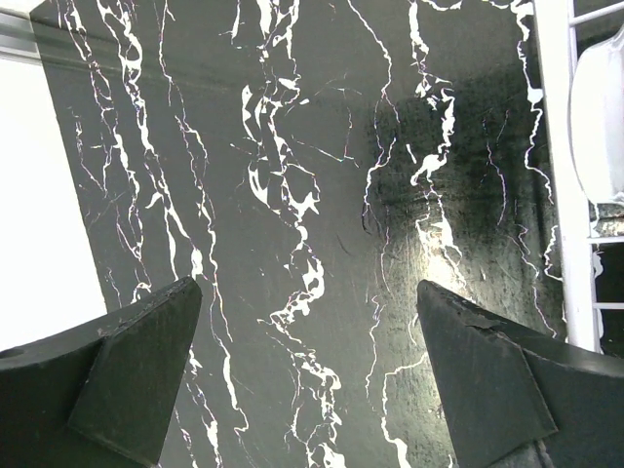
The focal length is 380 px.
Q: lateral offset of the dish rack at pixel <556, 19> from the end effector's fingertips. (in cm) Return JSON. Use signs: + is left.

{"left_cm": -11.0}

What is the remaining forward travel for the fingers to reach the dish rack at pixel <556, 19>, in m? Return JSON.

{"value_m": 0.102}

